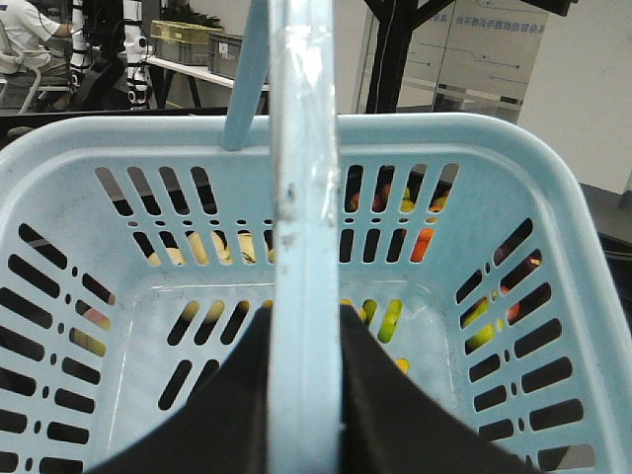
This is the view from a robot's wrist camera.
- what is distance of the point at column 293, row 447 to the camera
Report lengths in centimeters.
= 8
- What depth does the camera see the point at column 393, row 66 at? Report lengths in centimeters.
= 135
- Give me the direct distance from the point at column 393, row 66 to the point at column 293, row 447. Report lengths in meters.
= 1.37
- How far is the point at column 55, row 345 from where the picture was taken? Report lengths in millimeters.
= 260
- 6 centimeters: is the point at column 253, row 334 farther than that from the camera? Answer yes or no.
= Yes.
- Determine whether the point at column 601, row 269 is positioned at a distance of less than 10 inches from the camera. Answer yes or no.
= Yes.
